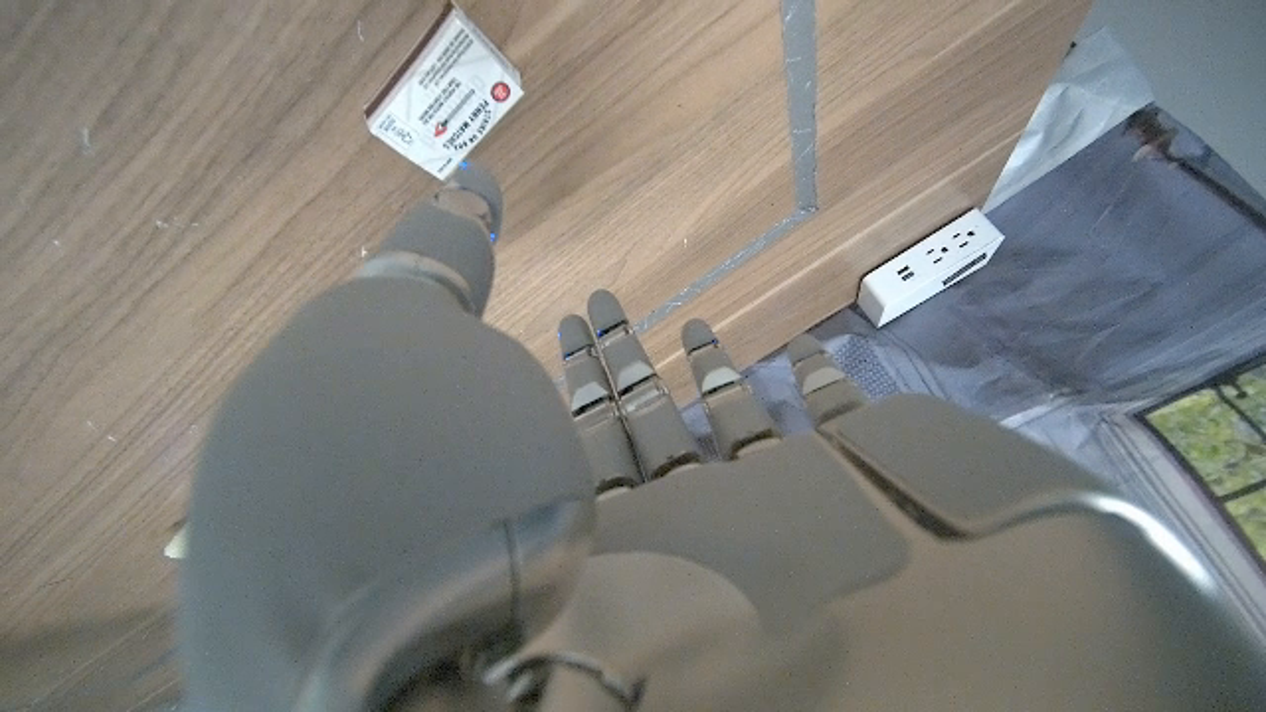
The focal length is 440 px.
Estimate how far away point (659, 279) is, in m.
0.366
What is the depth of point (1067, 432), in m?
0.446
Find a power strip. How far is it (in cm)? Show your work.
Pixel: (952, 254)
Opposite edges: (916, 245), (942, 289)
Apparent size = sqrt((942 - 916)^2 + (289 - 245)^2) = 51 px
True size: about 6.1 cm
Distance = focal length * true size / apparent size = 440 * 6.1 / 51 = 52.6 cm
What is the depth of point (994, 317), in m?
0.520
